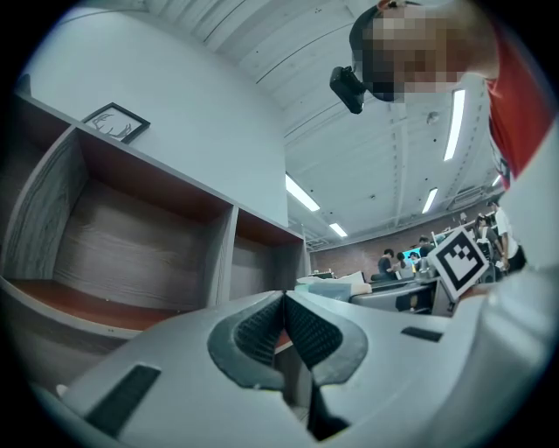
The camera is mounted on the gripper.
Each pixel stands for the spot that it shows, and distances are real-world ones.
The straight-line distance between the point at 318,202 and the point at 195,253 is 3.07 m.
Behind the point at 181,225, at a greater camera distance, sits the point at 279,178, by 0.44 m.
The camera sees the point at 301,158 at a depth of 1.99 m.
